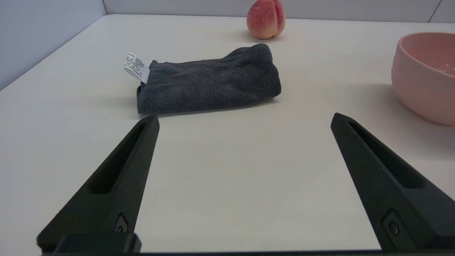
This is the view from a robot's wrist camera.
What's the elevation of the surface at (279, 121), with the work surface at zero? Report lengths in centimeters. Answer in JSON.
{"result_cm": 0.0}
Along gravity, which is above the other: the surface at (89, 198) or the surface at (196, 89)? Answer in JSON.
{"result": "surface at (89, 198)"}
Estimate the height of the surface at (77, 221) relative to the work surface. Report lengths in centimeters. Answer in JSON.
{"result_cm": 11.6}
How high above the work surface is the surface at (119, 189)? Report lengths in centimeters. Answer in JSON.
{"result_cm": 11.4}
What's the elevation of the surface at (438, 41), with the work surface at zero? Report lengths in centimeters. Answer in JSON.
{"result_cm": 6.6}
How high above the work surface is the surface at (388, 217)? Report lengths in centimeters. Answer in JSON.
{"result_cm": 10.4}
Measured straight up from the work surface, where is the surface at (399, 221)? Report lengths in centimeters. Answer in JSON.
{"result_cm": 10.8}
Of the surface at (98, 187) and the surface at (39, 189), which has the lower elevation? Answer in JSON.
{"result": "surface at (39, 189)"}
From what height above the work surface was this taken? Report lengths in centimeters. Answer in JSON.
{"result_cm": 17.8}
